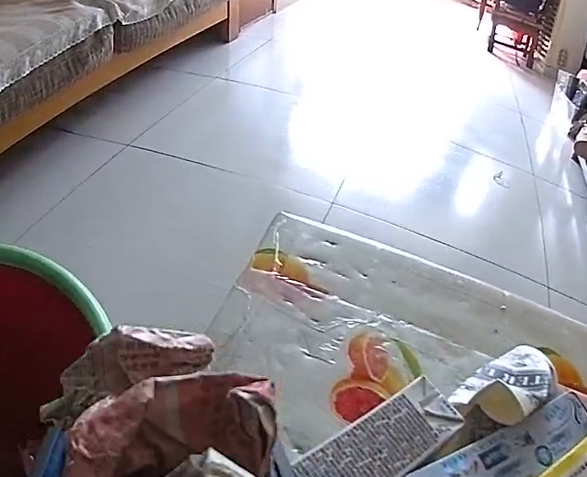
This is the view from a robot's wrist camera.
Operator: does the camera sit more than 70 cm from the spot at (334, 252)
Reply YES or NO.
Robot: NO
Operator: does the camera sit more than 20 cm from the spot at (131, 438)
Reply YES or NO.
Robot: NO
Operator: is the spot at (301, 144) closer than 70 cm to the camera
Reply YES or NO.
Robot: NO
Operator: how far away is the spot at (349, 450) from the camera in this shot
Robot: That's 22.0 cm.
